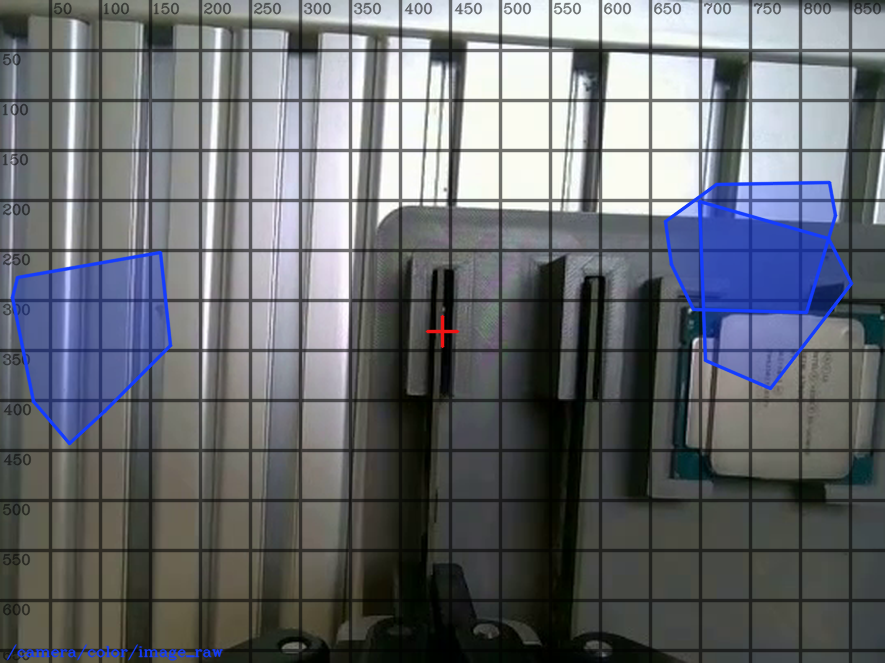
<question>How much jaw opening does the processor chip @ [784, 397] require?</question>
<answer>3.9 cm</answer>
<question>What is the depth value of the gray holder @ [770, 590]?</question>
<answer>18.1 cm</answer>
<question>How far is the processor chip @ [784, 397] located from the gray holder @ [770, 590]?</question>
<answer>5.8 cm</answer>
